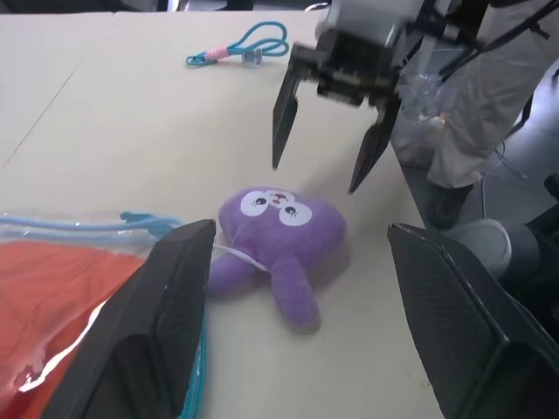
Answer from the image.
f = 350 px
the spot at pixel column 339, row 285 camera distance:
25.3 centimetres
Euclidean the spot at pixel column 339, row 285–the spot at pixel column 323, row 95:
14.2 centimetres
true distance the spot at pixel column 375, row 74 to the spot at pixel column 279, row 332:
18.2 centimetres
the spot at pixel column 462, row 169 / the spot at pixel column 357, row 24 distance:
94.7 centimetres
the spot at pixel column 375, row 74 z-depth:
22.3 centimetres
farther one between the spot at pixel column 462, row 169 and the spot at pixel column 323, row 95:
the spot at pixel column 462, row 169
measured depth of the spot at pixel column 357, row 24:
20.4 centimetres
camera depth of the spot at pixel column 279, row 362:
22.2 centimetres
